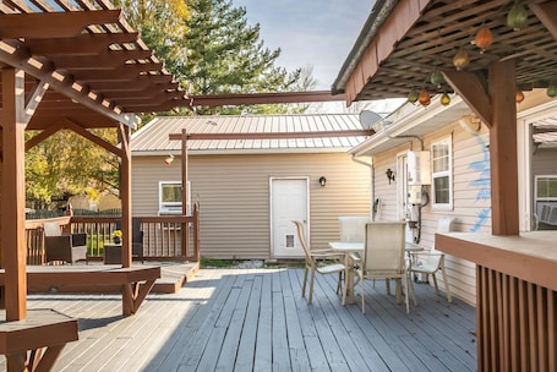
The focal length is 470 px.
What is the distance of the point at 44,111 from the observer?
17.2 feet

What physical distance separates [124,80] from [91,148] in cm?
1102

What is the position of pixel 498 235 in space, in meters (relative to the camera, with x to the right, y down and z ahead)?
(1.25, 0.29, 2.79)

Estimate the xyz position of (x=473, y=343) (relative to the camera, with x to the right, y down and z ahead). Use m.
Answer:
(1.71, 1.40, 4.29)

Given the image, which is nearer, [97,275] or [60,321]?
[60,321]

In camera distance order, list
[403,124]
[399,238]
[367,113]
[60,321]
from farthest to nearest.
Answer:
[367,113], [403,124], [399,238], [60,321]

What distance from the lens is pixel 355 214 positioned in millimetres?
11499

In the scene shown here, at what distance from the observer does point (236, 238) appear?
37.4 ft

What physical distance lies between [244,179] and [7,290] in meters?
8.69

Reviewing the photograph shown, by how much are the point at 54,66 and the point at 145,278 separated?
2567 mm

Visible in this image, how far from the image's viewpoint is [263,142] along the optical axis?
11.5 meters

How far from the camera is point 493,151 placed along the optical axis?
281cm

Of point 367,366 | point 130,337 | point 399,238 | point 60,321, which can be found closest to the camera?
point 60,321

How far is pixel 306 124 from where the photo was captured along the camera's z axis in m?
13.2

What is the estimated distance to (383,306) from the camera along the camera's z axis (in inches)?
230

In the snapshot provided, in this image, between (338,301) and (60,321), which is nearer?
(60,321)

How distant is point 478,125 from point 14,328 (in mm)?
5213

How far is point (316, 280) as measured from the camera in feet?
25.6

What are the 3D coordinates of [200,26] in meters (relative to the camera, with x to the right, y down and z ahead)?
(-3.10, -6.27, 18.39)

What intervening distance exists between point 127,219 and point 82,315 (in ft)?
4.06

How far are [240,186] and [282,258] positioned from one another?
203 centimetres

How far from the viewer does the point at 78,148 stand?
1407 cm
